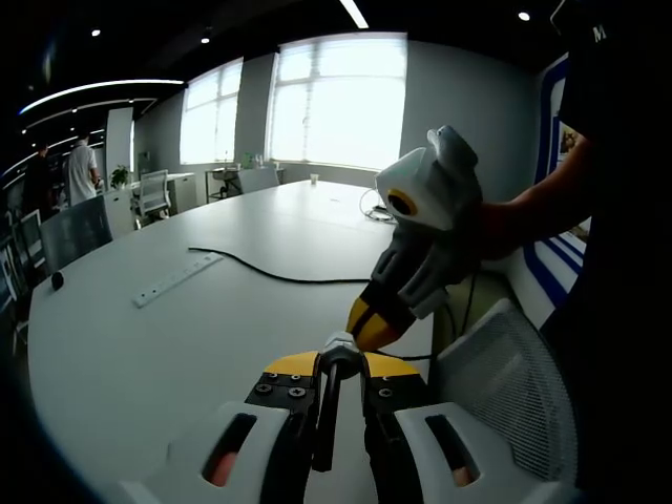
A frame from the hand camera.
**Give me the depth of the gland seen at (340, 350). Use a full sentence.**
The gland seen at (340, 350) appears at a camera distance of 12 centimetres.

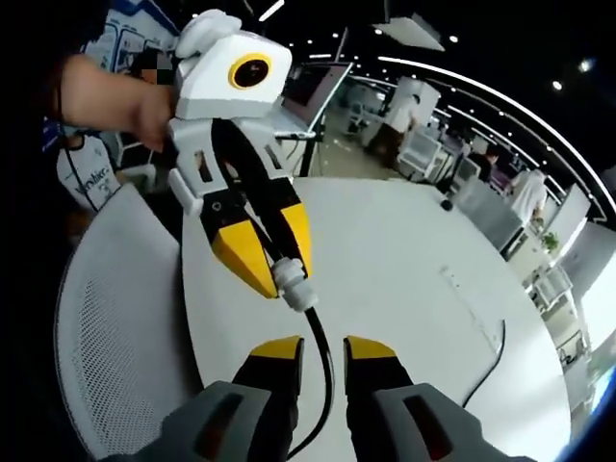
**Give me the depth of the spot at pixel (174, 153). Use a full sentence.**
The spot at pixel (174, 153) appears at a camera distance of 10 centimetres.

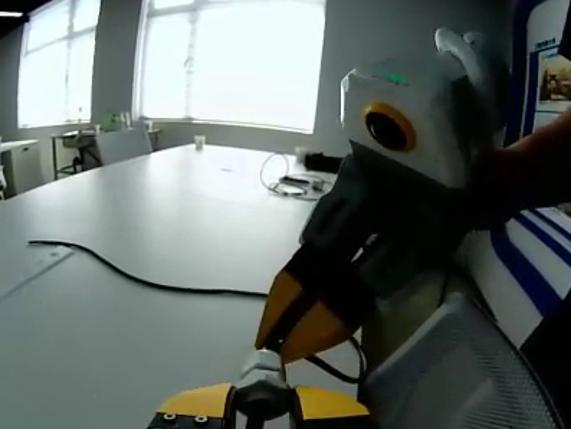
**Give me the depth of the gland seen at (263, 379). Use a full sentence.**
The gland seen at (263, 379) appears at a camera distance of 10 centimetres.

